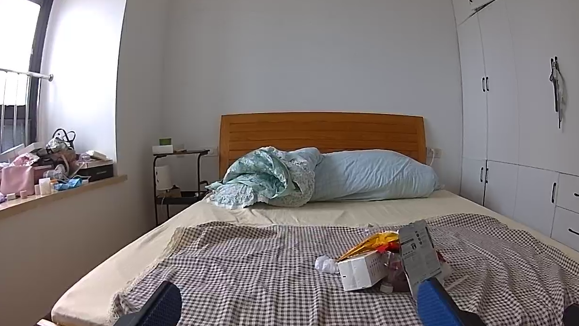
Compared to 15 cm, is the white box near (363,270) wider? Yes or no?

no

